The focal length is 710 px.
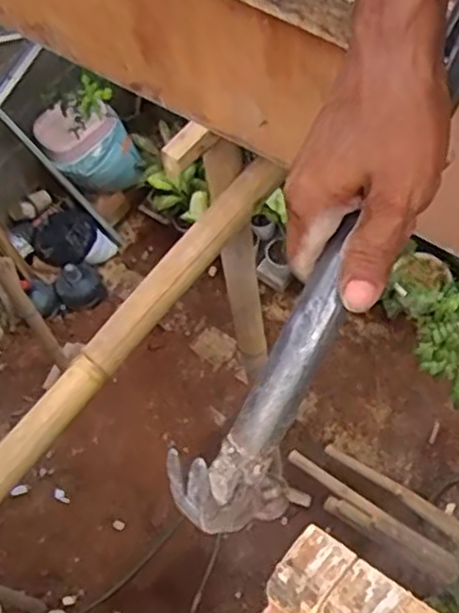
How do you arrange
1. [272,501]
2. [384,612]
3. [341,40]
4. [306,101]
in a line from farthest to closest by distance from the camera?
[306,101] → [341,40] → [384,612] → [272,501]

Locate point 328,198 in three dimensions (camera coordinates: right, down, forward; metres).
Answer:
(0.044, -0.048, 0.315)

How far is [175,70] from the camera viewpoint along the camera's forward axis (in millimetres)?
1024

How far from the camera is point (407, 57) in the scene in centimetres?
29.3

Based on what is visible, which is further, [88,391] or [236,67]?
[88,391]

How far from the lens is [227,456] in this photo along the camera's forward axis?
0.344m

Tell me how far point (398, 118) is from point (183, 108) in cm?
83.2

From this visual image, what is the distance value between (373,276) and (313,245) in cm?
3.4

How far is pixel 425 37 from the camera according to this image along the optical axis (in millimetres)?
290

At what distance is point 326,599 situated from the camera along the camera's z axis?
449 millimetres

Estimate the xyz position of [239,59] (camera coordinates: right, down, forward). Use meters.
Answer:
(0.014, -0.320, 0.938)

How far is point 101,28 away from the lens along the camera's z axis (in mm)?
1073

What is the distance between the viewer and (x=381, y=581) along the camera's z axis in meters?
0.447

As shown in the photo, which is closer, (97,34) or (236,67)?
(236,67)

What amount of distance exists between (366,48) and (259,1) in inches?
21.62

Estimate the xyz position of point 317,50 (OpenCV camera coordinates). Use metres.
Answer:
(0.104, -0.302, 0.847)

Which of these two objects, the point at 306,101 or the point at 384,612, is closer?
the point at 384,612

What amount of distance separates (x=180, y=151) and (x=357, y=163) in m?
0.828

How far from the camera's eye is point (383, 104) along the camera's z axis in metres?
0.296

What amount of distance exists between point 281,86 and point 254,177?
326mm

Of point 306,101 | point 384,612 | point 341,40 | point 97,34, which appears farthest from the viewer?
point 97,34

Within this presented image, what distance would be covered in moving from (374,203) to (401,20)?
74mm

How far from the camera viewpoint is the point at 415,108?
296mm
